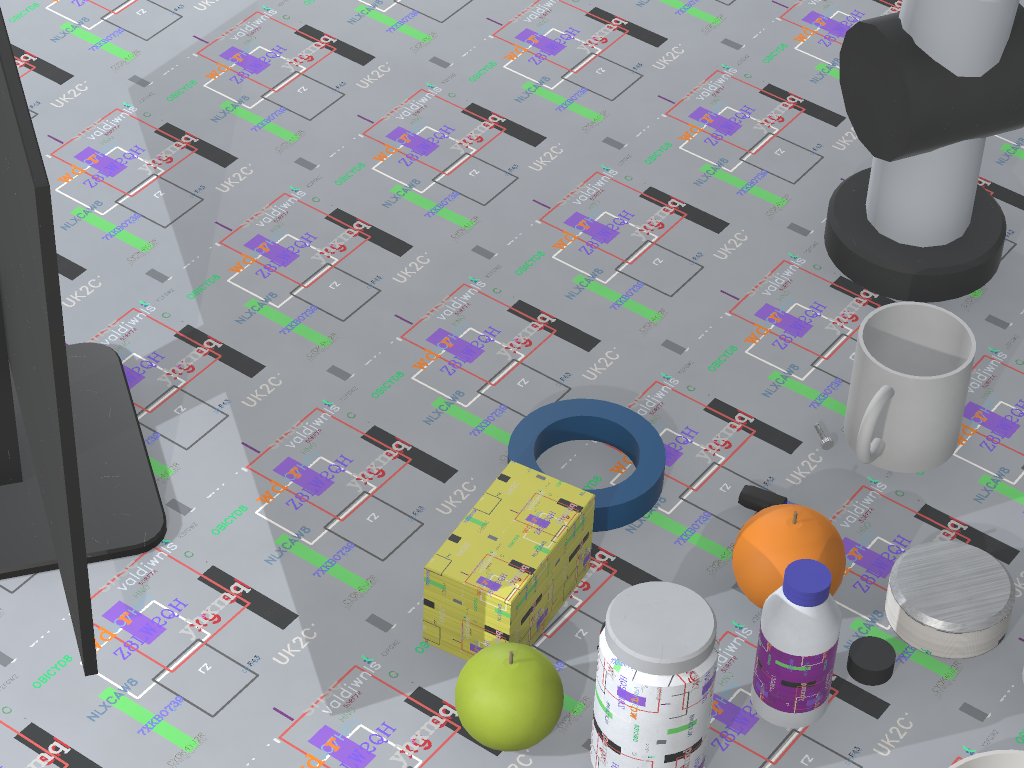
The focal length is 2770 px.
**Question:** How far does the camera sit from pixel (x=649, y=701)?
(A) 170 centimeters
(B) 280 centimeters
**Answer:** A

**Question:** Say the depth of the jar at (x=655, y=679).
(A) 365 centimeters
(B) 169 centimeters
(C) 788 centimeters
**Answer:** B

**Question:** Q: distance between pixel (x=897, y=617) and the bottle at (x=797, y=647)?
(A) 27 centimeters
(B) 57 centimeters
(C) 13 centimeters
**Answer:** C

